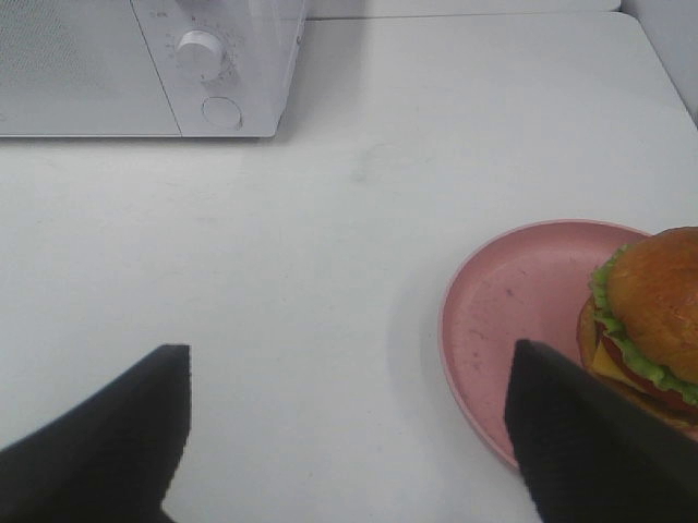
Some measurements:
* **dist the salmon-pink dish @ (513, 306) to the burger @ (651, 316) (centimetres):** 11.3
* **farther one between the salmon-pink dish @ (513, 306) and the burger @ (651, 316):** salmon-pink dish
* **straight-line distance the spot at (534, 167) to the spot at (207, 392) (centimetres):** 34.2
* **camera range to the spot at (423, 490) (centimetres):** 33.2
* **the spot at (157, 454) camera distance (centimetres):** 10.0
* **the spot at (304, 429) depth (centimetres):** 35.9
